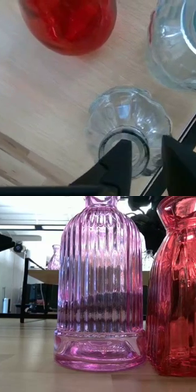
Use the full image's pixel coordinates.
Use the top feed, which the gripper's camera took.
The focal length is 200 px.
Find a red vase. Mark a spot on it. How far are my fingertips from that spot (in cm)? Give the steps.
Where the fingertips would meet: pixel (147, 145), depth ~ 10.9 cm
Red vase: pixel (70, 22), depth ~ 13.4 cm
Ahead = object depth - fingertip depth = 13.4 - 10.9 = 2.5 cm
Right of the fingertips ~ -4.9 cm
Down from the fingertips ~ -7.9 cm
Straight-line distance = sqrt(ahead**2 + right**2 + down**2) = sqrt(2.5**2 + (-4.9)**2 + (-7.9)**2) = 9.6 cm
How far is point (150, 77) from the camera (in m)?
0.176
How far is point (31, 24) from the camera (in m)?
0.135
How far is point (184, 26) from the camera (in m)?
0.086
